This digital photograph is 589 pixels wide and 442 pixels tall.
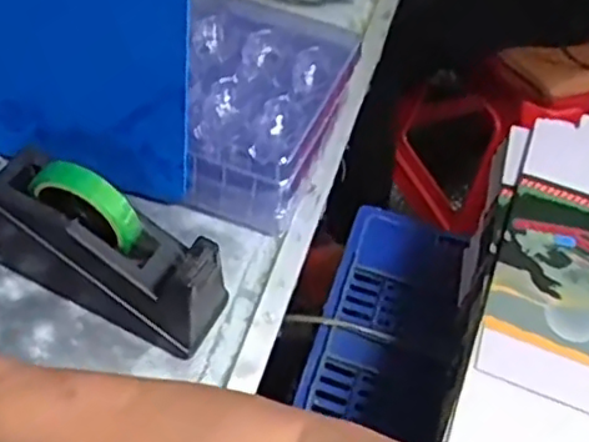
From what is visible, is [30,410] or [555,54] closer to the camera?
[30,410]

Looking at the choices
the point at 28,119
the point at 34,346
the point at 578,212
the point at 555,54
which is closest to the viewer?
the point at 34,346

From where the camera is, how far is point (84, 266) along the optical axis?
0.589 metres

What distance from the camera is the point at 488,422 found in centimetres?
70.1

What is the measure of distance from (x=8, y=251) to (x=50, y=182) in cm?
12.5

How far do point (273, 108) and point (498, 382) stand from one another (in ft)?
1.048

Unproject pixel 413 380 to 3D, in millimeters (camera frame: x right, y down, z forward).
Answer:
(144, 193, 903)

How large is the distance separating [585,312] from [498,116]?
0.588 meters

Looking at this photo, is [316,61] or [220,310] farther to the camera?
[316,61]

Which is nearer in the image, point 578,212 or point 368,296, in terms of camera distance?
point 578,212

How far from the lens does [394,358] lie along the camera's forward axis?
91.7cm

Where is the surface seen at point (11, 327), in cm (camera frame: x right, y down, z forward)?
(-24.0, 9.0, 61.9)

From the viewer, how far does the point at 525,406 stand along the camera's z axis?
670 millimetres

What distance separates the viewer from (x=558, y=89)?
1471 millimetres

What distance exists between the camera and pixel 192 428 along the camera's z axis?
0.442m

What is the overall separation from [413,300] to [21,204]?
0.555 metres

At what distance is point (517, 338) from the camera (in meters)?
0.687

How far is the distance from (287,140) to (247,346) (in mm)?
186

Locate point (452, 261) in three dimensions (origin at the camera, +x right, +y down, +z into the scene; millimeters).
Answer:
(212, 54, 1000)

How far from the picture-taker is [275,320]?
65.4 centimetres

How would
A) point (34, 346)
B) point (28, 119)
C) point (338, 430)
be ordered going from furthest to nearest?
1. point (28, 119)
2. point (34, 346)
3. point (338, 430)

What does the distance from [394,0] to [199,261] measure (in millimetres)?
542

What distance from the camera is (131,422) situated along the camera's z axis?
0.444 m
